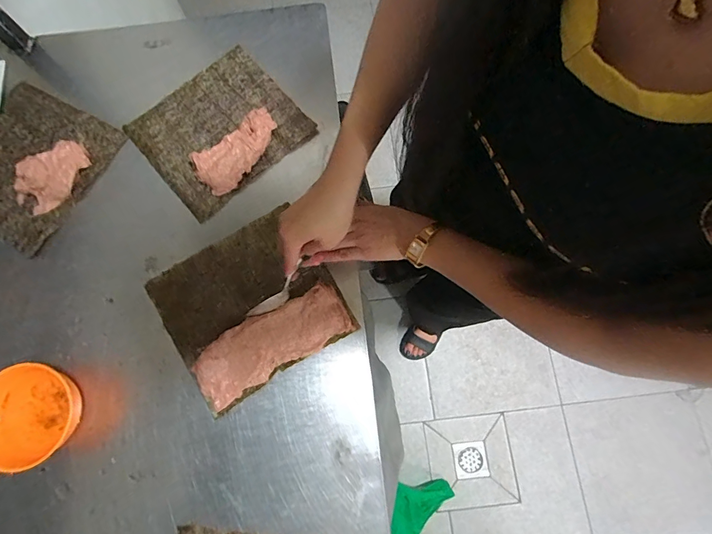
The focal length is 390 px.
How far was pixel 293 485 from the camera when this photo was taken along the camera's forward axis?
1.392ft

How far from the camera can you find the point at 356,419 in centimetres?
44.1

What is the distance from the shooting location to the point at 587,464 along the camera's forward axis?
1169 millimetres

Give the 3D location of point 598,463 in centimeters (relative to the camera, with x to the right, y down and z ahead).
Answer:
(73.1, 59.3, 116.8)

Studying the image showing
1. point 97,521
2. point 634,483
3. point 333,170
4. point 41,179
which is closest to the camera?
point 333,170

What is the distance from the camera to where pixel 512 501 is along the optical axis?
114.9 centimetres

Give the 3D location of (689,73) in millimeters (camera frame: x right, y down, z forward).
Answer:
(127, -74, 148)

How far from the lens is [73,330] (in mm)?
474

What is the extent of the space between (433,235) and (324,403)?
229 mm

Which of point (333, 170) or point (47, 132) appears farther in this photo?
point (47, 132)

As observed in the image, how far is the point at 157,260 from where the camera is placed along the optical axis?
0.486 m

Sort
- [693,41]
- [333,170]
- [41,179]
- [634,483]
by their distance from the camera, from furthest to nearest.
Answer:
[634,483] > [41,179] > [333,170] > [693,41]

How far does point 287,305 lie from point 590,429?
1.176 metres

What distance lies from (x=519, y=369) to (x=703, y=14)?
1233mm

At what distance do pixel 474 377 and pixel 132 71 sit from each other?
45.87 inches

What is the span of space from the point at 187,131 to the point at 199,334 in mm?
279

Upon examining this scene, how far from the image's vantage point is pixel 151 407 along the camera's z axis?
452 millimetres

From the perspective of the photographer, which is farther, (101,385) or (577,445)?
(577,445)

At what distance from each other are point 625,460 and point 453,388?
543 mm

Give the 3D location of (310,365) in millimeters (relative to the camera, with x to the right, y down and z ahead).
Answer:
(-53, 116, 455)

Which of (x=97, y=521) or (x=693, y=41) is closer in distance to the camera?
(x=693, y=41)

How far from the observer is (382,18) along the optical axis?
0.336m

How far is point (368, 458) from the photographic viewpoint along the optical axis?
429 mm
